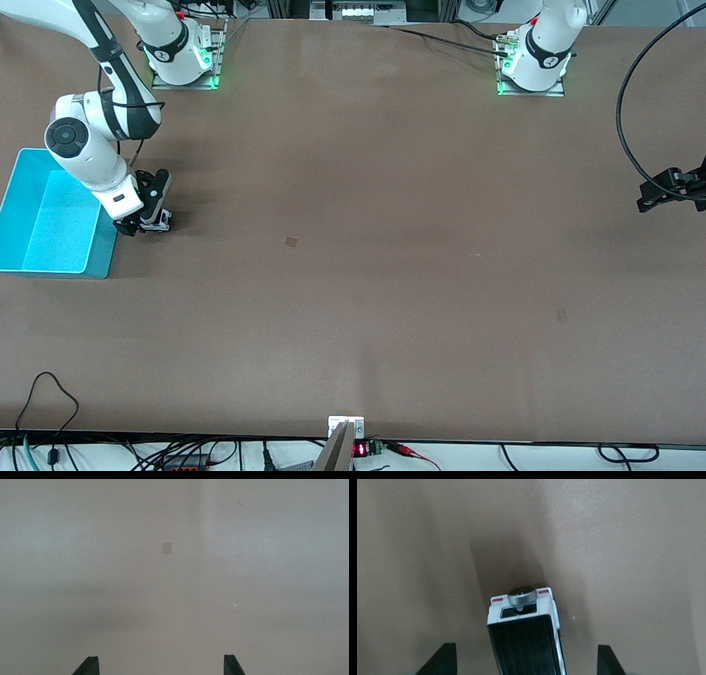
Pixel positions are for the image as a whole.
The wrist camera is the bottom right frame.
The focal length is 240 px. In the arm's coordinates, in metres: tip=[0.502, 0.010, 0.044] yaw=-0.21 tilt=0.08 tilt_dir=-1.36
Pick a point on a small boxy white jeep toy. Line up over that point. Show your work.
Small boxy white jeep toy: at (527, 658)
Where the gripper would land: (529, 650)
Error right in the picture ≈ -0.001 m
Error up in the picture ≈ -0.003 m
Picture right, in the arm's axes = (cos(yaw), sin(yaw)) = (cos(-0.21), sin(-0.21)) = (0.978, -0.208)
Picture up, in the arm's axes = (-sin(yaw), cos(yaw)) = (0.208, 0.978)
Move = error right · picture right + error up · picture up = -0.001 · (0.978, -0.208) + (-0.003) · (0.208, 0.978) = (-0.002, -0.003) m
Goal = tip + move = (0.502, 0.010) + (-0.002, -0.003) = (0.500, 0.007) m
Distance to move = √((-0.002)² + (-0.003)²) = 0.004 m
Lined up before moving (within 0.02 m)? 0.004 < 0.02, so yes
